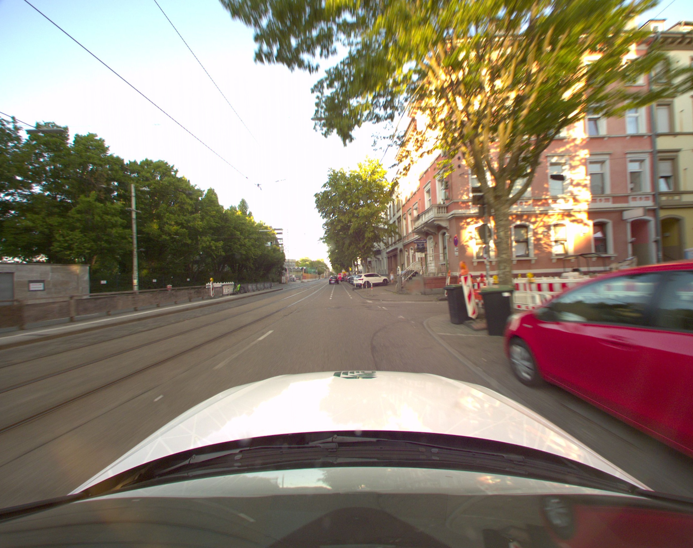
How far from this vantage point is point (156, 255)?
28191 millimetres

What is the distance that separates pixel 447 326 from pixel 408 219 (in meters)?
24.3

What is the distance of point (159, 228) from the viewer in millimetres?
27941

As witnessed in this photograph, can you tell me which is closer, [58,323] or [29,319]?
[29,319]

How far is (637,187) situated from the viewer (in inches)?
675

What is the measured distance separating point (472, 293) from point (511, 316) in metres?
2.63

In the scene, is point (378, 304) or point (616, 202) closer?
point (378, 304)

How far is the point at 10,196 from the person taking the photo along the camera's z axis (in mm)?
20489

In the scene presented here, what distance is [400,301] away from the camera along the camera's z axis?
1383 cm

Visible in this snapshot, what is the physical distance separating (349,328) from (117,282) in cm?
2781

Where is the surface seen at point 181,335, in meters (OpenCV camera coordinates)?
(-4.69, 1.72, 7.15)

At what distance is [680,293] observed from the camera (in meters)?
1.77

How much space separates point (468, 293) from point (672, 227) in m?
21.1

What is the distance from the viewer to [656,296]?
6.45 ft

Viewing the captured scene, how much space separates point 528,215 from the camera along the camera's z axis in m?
16.4

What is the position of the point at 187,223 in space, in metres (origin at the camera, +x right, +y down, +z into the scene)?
(-18.23, -5.34, 28.93)

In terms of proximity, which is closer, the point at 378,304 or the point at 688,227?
the point at 378,304

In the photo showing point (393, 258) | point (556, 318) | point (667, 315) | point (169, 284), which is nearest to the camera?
point (667, 315)

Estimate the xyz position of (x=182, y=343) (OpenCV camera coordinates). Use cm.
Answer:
(-403, 167, 619)

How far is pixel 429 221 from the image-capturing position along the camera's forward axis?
1788 centimetres

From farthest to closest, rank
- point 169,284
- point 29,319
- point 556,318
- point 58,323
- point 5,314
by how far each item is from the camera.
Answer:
point 169,284, point 58,323, point 29,319, point 5,314, point 556,318

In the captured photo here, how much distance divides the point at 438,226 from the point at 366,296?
762cm

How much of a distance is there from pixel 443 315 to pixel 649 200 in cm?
1873
